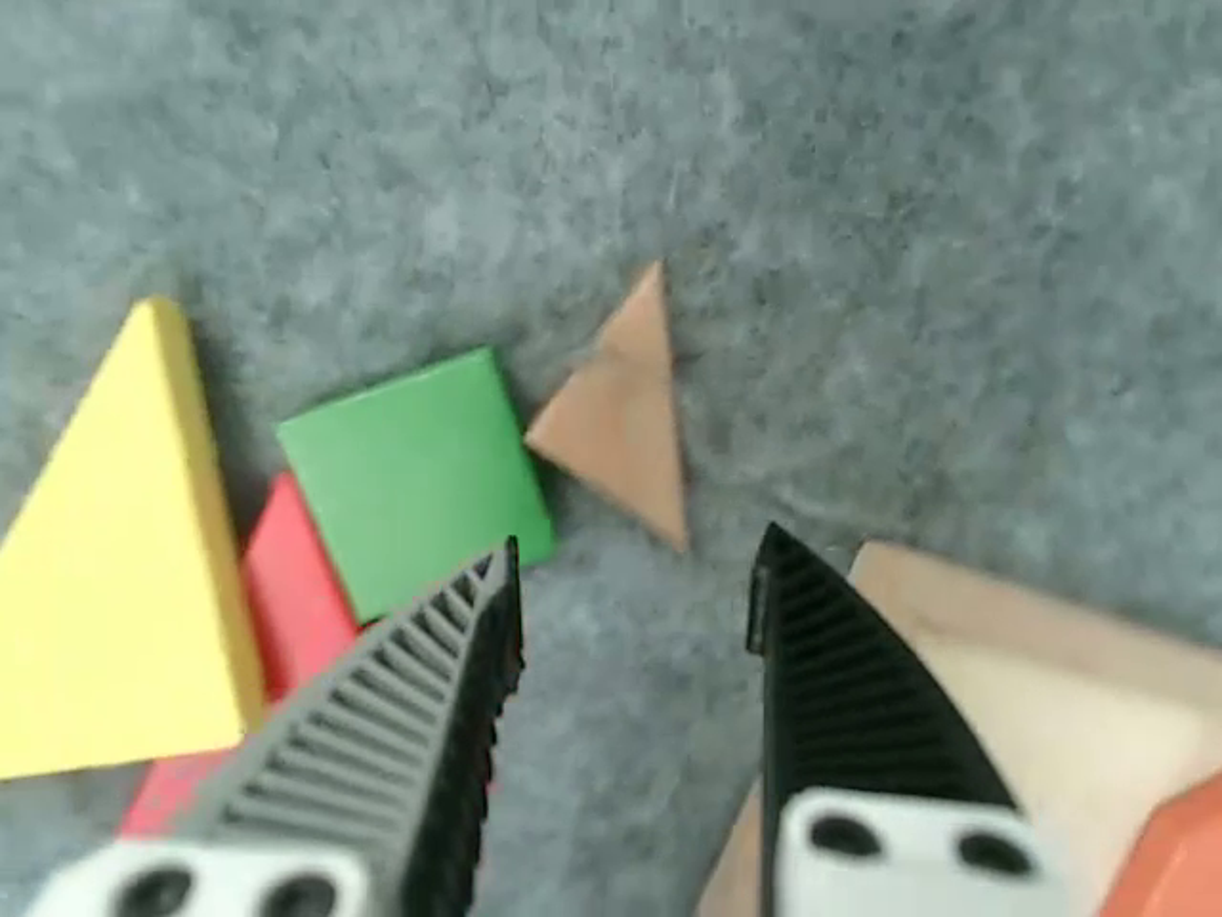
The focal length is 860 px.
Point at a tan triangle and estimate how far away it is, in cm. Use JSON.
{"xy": [621, 421], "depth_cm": 14.8}
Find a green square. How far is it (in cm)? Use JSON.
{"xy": [417, 478], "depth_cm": 14.0}
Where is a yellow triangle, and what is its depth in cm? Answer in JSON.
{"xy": [115, 574], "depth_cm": 13.3}
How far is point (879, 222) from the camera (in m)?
0.147
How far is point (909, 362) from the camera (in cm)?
15.4
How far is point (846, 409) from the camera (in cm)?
15.4
